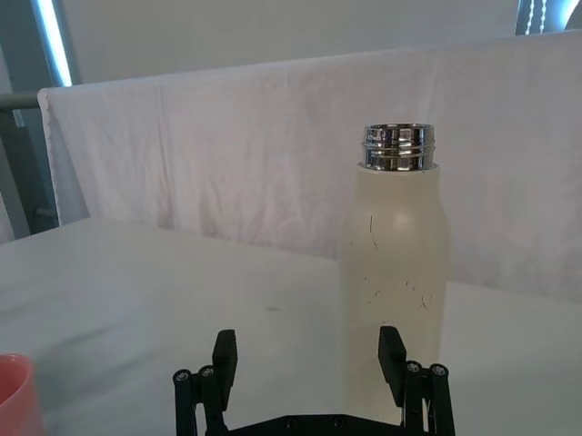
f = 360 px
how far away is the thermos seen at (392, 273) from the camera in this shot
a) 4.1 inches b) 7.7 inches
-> b
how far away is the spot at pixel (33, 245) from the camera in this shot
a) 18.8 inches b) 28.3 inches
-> b
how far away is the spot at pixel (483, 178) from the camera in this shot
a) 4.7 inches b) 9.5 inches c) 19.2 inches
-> c
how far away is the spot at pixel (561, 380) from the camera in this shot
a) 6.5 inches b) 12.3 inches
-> b
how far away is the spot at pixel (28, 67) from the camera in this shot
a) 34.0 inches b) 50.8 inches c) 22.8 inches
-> b
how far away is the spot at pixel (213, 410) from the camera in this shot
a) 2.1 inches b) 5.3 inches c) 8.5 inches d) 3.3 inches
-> b
